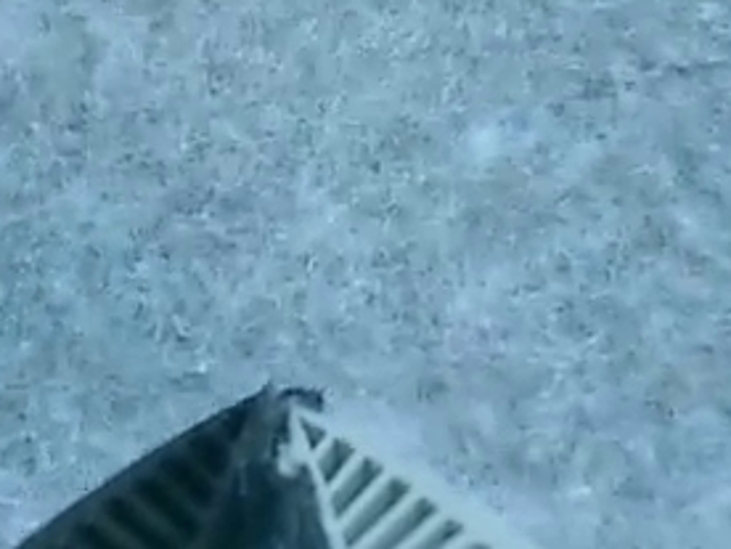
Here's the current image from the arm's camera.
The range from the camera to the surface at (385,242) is 18 cm.
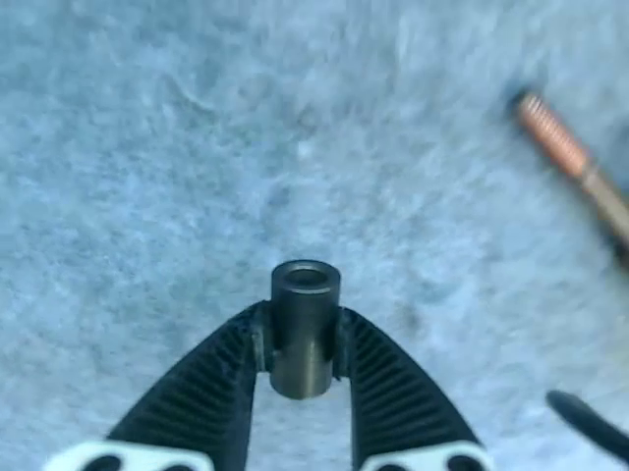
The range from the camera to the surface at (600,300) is 16 cm.
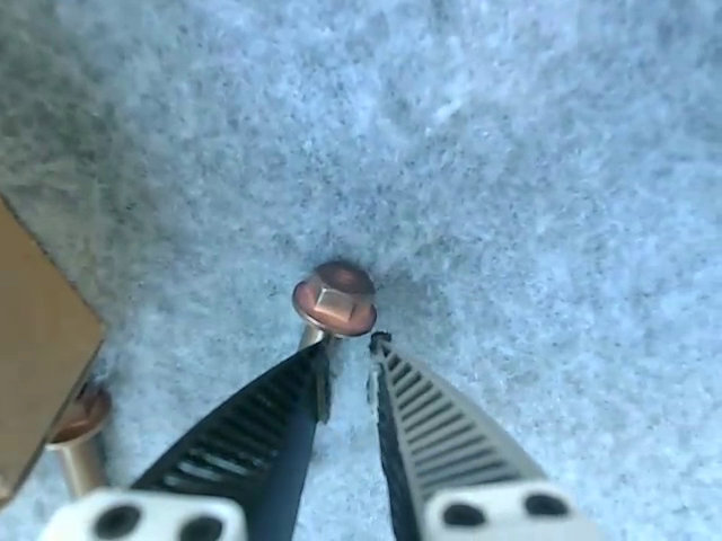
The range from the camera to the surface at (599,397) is 15 cm.
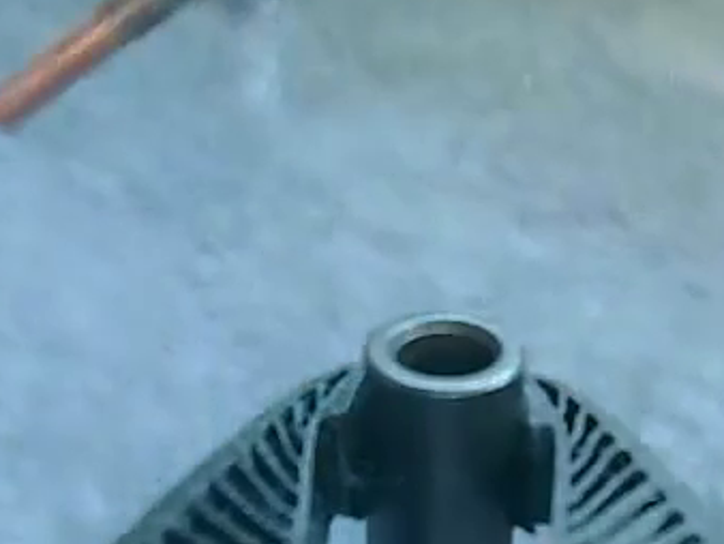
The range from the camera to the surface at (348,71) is 40 cm.
